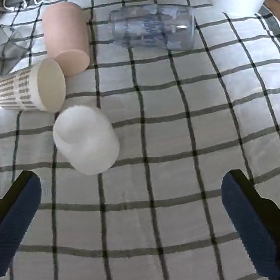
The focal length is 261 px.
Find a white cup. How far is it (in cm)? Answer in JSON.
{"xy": [87, 140], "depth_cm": 25.5}
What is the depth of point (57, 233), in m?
0.26
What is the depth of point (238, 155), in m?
0.28
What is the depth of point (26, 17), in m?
0.51
